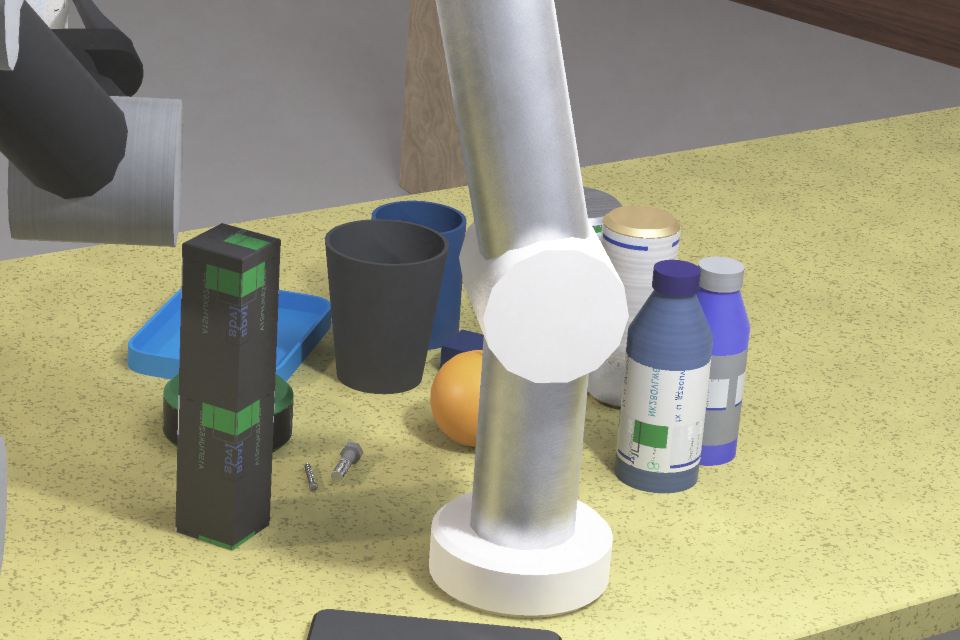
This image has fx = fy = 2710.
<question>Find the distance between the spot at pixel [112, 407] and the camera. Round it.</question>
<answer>about 1.8 metres</answer>
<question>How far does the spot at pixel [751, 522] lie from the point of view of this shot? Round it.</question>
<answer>about 1.7 metres</answer>
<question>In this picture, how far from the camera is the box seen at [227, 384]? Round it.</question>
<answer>about 1.6 metres</answer>
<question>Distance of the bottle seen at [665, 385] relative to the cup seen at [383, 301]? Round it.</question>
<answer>about 0.2 metres</answer>
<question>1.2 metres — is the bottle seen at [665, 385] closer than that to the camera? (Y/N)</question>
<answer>N</answer>
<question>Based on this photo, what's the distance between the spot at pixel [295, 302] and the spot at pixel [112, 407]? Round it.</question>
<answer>about 0.2 metres</answer>
